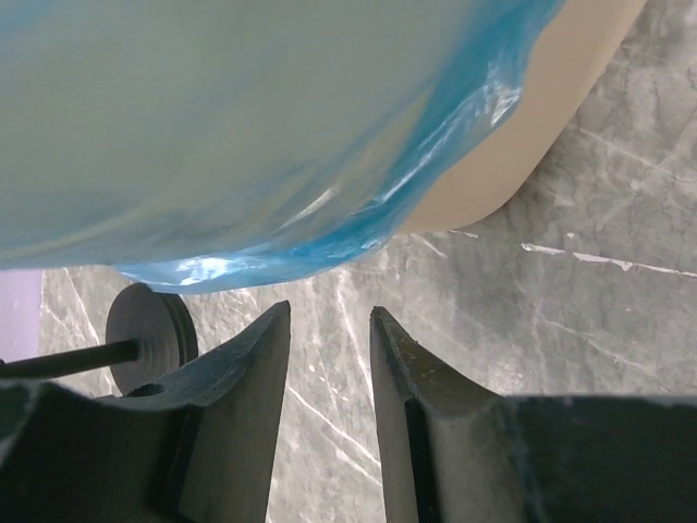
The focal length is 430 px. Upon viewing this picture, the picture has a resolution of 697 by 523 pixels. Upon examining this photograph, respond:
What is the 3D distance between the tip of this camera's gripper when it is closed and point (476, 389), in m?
0.076

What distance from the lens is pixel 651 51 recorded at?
17.2 cm

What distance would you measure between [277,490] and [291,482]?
0.64 inches

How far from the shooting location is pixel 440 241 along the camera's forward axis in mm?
224

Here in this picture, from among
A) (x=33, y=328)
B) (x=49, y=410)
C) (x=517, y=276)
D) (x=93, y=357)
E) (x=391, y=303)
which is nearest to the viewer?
(x=49, y=410)

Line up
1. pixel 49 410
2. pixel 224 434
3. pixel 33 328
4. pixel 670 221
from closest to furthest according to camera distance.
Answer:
pixel 49 410 → pixel 224 434 → pixel 670 221 → pixel 33 328

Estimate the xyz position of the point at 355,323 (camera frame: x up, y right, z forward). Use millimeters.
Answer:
(-35, 5, 254)

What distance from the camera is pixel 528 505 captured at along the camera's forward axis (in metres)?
0.031

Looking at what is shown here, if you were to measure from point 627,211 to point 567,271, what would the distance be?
0.113ft

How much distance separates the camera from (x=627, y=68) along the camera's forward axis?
0.177m

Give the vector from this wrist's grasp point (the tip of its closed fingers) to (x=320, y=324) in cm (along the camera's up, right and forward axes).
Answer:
(-2.0, -1.1, 11.9)

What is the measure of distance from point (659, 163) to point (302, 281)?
195 millimetres

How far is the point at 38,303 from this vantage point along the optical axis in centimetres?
48.5

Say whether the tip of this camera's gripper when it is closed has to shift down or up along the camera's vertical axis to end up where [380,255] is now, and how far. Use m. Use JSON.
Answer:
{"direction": "up", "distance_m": 0.023}

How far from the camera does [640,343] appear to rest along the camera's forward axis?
0.585ft

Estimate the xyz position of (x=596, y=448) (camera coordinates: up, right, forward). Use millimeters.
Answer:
(-14, 19, 32)

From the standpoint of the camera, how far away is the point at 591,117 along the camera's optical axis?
0.606 ft

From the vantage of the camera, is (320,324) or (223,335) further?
(223,335)

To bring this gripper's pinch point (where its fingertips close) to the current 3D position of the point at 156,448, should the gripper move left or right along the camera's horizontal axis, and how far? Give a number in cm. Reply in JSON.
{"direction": "left", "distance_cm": 1.7}

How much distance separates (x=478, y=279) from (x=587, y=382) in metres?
0.067

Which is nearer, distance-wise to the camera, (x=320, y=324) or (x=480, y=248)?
(x=480, y=248)

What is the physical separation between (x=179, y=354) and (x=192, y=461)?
28.9cm

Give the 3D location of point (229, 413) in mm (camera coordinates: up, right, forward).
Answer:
(-27, -21, 76)

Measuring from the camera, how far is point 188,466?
0.190ft

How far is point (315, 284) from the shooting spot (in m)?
0.270

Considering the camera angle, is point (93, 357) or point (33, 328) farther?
point (33, 328)

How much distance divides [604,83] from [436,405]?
0.181 meters
